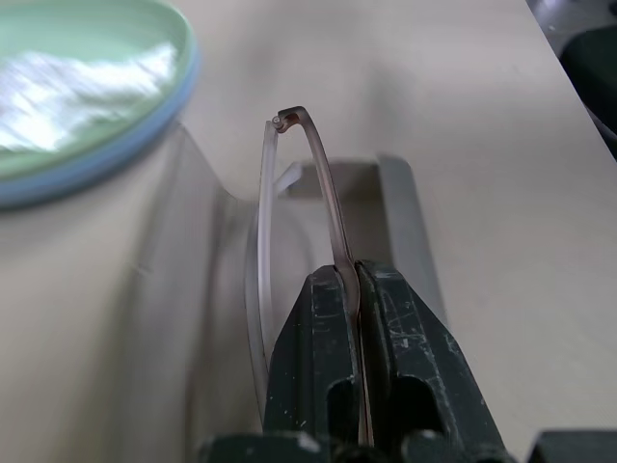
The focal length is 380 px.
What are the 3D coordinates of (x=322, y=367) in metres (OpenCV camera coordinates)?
(0.002, 0.022, 0.062)

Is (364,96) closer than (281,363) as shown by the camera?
No

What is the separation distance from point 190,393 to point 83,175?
0.114 metres

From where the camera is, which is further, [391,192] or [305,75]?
[305,75]

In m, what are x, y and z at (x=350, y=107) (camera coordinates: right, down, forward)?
(0.025, -0.075, 0.226)

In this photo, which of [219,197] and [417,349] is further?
[219,197]

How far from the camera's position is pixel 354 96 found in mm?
232

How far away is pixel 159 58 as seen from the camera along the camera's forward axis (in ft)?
0.718

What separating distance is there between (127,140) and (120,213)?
36 millimetres

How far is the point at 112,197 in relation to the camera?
181 mm

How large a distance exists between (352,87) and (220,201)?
0.385 feet

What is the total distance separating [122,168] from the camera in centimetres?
19.0

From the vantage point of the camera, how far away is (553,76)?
24.4 centimetres

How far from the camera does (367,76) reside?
24.4cm

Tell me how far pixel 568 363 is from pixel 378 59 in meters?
0.208

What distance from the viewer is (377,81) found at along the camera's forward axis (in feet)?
0.791

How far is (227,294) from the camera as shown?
15.3cm
